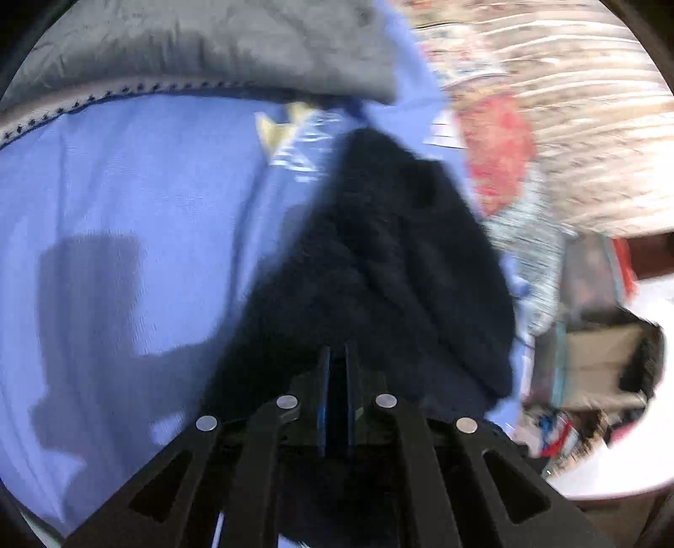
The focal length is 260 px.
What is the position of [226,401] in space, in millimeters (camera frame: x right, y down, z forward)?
(-86, 86, 173)

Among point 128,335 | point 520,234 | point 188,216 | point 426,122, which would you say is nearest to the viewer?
point 128,335

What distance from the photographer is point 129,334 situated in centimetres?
13.4

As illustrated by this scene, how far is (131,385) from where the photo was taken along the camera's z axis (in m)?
0.128

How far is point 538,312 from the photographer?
71.9 cm

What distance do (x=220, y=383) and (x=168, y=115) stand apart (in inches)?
9.30

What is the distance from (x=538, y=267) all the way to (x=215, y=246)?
0.823m

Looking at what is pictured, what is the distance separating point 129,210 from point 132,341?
97 mm

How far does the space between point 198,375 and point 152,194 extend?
0.472 feet

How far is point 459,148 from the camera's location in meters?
0.394

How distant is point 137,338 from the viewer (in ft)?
0.452

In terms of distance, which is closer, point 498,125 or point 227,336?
point 227,336

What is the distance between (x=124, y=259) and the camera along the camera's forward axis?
0.453 ft

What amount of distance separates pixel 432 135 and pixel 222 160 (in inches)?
13.64

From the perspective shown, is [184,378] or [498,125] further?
[498,125]

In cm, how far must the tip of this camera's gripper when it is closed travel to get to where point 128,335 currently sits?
14.3

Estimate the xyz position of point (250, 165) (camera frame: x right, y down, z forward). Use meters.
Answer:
(-0.081, -0.114, 0.212)

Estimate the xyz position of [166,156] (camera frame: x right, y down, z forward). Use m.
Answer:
(-0.145, -0.111, 0.163)

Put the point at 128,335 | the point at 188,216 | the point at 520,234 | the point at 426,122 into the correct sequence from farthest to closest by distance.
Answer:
the point at 520,234
the point at 426,122
the point at 188,216
the point at 128,335

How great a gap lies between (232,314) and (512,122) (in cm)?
70.5

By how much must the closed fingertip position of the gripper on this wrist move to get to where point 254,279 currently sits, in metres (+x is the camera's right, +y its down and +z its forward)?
(-0.068, -0.042, 0.074)

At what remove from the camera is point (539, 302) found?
27.39 inches

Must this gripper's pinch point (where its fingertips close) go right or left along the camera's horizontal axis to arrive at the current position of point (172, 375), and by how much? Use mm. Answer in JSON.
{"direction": "left", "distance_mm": 118}

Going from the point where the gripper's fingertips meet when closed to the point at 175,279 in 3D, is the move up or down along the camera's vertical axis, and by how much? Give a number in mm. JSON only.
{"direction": "up", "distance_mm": 42}

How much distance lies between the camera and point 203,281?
180mm

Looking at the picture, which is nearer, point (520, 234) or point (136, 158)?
point (136, 158)

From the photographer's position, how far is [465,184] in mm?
434
